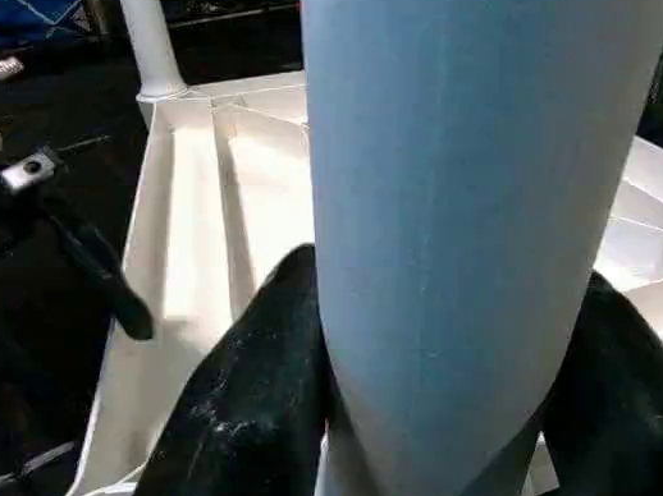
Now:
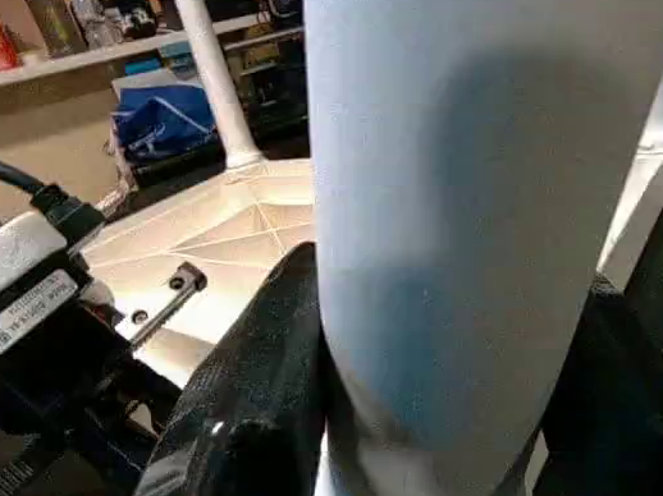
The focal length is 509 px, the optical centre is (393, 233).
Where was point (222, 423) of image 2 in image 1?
on the gripper
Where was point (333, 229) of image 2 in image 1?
moved
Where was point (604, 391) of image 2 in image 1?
on the gripper
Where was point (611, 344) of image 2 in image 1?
on the gripper
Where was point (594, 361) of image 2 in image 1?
on the gripper
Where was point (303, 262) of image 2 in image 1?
on the gripper
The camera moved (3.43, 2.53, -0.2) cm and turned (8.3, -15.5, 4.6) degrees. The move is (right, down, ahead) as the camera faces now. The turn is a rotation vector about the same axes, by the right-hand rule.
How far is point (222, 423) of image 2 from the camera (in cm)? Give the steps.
In image 1: it moves with the camera, so can't triangulate
Estimated depth: about 5.4 cm
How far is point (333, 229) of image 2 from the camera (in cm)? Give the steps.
In image 1: it moved, so can't triangulate
Estimated depth: about 6.1 cm
